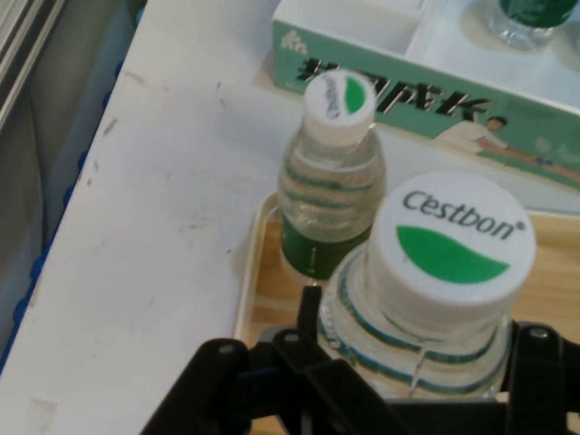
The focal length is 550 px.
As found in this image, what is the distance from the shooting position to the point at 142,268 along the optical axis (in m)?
0.411

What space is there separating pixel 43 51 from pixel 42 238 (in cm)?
26.8

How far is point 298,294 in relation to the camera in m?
0.396

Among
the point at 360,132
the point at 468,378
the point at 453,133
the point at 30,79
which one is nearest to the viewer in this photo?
the point at 468,378

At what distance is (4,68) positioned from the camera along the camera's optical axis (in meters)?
0.540

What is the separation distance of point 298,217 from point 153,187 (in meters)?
0.186

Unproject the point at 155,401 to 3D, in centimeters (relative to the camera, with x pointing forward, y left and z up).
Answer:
(37.0, 9.0, -12.4)

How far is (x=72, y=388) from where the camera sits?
1.230ft

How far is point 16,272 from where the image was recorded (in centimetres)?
71.8

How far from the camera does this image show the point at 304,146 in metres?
0.256

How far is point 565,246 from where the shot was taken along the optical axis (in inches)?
15.93

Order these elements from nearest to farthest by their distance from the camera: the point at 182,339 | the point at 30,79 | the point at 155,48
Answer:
the point at 182,339
the point at 155,48
the point at 30,79

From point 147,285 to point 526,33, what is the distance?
1.224 ft

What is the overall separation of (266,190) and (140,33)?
0.681 feet

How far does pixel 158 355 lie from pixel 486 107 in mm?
290

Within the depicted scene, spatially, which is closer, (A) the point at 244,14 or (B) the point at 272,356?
(B) the point at 272,356

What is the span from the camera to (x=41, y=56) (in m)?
0.606

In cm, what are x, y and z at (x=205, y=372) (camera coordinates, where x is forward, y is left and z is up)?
(12.3, 1.9, -3.5)

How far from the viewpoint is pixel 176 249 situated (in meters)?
0.417

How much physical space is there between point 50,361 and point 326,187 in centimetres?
24.6

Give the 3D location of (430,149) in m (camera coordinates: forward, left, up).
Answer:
(0.450, -0.114, 0.056)

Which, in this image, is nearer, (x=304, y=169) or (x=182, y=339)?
(x=304, y=169)

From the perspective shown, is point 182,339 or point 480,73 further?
point 480,73
